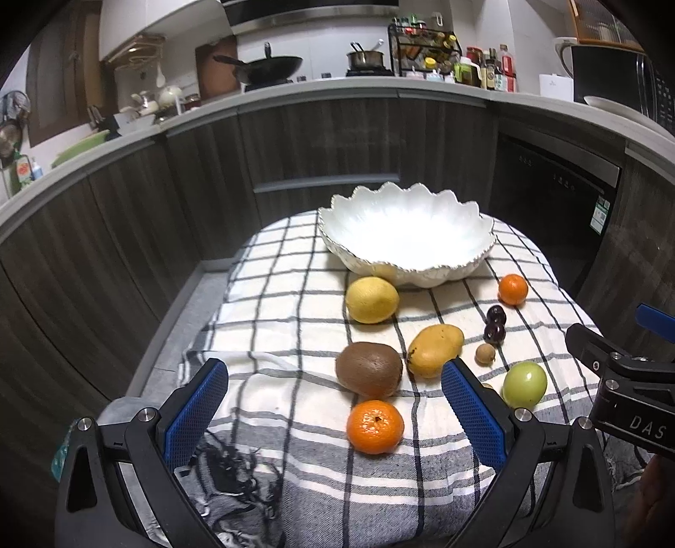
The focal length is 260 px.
<question>If the image is turned a quarter turn clockwise, does the lemon end up higher or lower than the green fruit at (524, 384)?</question>
<answer>higher</answer>
<question>To crop the mango out of the photo while keeping the wok, which edge should you trim from: bottom or top?</question>
<answer>bottom</answer>
<question>If an outpainting tool extended the scene outward past the lemon, away from the green fruit at (524, 384), which border would grow, right or left?</question>
<answer>left</answer>
